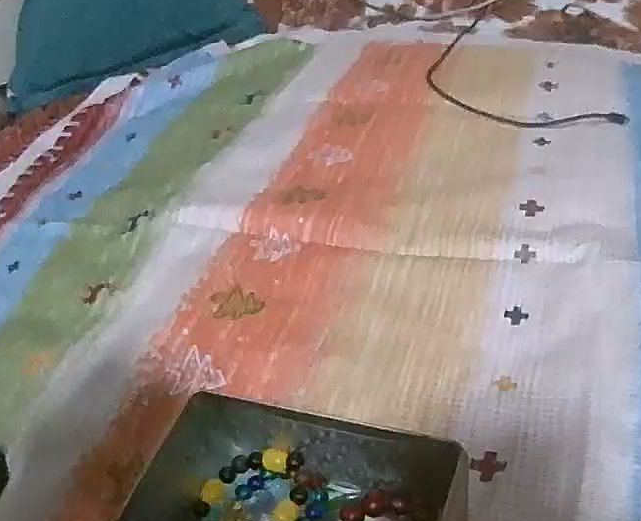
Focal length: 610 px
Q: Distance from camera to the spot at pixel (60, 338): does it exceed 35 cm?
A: yes
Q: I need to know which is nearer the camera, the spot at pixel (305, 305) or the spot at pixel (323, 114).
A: spot at pixel (305, 305)
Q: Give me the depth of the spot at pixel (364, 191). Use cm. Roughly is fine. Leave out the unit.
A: 52
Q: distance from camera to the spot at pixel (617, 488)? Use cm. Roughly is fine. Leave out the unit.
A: 27
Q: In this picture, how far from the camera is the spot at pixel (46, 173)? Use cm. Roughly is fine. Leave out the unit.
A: 68
